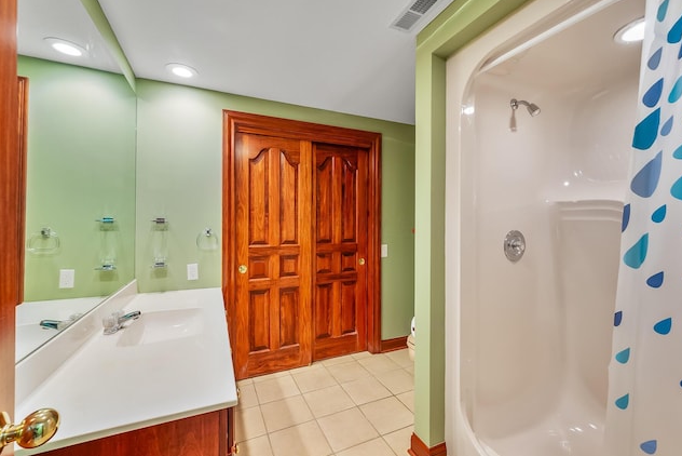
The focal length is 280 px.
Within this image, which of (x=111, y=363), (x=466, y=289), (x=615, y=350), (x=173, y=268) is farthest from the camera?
(x=173, y=268)

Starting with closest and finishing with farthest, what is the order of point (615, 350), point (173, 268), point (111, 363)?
point (615, 350), point (111, 363), point (173, 268)

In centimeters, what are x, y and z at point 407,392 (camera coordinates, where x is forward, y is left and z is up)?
(218, -52, -128)

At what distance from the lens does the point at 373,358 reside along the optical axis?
8.96ft

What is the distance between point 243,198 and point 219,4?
1.32 meters

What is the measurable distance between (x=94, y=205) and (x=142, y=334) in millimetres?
716

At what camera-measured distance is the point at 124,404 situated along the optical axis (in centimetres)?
79

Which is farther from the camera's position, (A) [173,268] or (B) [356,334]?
(B) [356,334]

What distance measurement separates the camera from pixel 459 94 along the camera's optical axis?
1444mm

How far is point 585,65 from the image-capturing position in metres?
1.54

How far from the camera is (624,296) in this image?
80 centimetres

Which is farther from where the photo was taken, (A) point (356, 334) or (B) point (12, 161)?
(A) point (356, 334)

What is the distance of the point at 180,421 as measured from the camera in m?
0.79

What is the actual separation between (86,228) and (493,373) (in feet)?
7.29

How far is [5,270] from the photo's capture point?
513 mm

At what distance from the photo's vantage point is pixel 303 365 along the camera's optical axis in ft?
8.44

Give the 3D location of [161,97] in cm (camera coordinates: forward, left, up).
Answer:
(207, 133, 96)

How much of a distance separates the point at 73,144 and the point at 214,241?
43.4 inches

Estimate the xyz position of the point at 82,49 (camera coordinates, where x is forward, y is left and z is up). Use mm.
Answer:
(1257, 1159, 800)

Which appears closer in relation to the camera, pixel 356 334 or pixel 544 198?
pixel 544 198

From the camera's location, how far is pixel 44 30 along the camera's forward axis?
100cm

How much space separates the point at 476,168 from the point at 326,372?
6.78 feet

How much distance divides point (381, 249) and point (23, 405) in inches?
95.9
